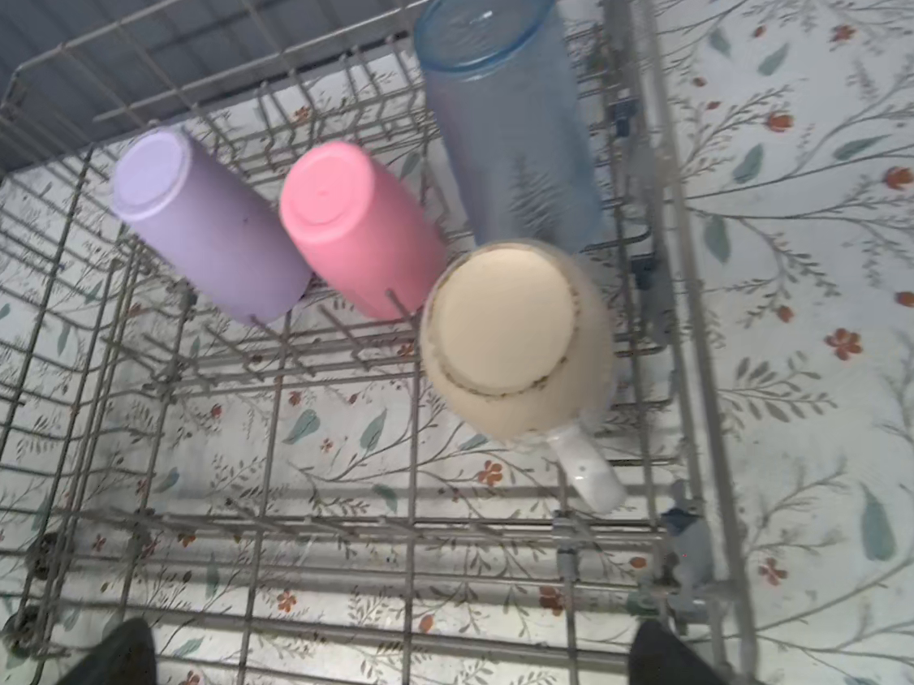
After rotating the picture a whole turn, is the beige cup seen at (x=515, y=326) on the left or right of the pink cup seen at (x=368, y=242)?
Right.
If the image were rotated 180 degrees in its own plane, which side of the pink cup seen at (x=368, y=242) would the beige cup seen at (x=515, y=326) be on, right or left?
Left.
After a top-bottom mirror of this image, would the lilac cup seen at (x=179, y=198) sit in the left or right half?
Left.
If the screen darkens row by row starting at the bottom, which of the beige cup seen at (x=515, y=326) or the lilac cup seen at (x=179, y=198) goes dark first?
The beige cup.
